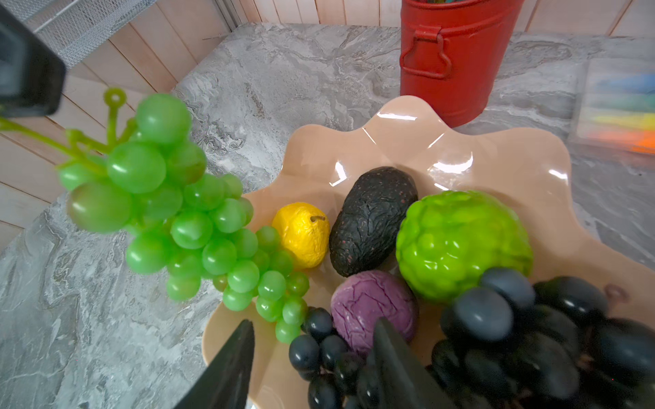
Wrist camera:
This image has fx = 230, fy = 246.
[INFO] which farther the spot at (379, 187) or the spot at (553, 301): spot at (379, 187)
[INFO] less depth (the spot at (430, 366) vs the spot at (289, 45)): spot at (430, 366)
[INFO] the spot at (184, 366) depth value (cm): 21.6
